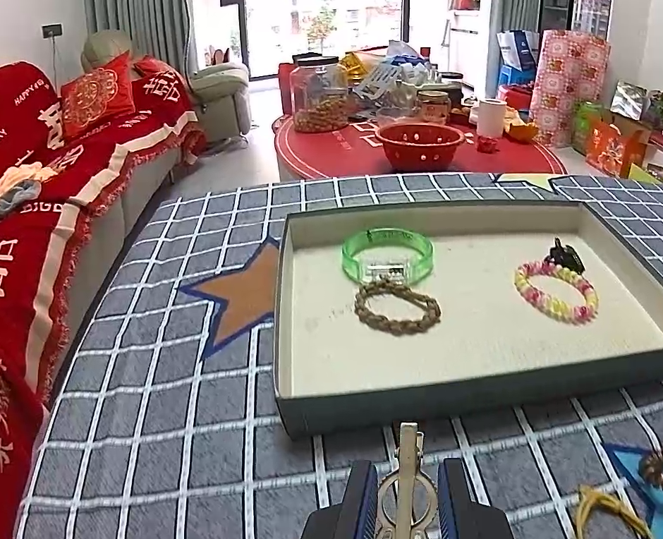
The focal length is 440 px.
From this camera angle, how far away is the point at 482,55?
3.232 meters

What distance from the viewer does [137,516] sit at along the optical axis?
0.641 feet

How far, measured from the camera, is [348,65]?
153.4 cm

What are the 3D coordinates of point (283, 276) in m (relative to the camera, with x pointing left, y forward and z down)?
(0.035, 0.316, 0.005)

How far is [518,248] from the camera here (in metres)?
0.370

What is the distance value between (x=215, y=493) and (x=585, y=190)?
539mm

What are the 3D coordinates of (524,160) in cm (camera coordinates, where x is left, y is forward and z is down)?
(-43.3, 92.7, -27.2)

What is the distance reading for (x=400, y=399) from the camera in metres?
0.214

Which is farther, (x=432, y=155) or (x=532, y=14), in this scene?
(x=532, y=14)

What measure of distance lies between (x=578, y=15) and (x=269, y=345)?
3.185m

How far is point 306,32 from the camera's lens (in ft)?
13.764

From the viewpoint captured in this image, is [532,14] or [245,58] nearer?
[532,14]

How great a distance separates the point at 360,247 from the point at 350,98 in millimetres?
1050

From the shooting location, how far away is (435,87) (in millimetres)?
1231

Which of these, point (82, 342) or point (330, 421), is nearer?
point (330, 421)

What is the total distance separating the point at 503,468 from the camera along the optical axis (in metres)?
0.196

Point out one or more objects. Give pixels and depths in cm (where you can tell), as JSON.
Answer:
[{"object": "small black clip", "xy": [564, 257], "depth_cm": 33.1}, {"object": "yellow cord bracelet", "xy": [612, 535]}, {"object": "red round table", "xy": [327, 153], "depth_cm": 101.3}, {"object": "green bangle", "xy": [388, 252]}, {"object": "brown braided bracelet", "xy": [398, 309]}, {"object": "cream hair clip", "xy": [405, 513], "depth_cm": 10.7}]

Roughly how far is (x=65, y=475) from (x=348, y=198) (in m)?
0.391
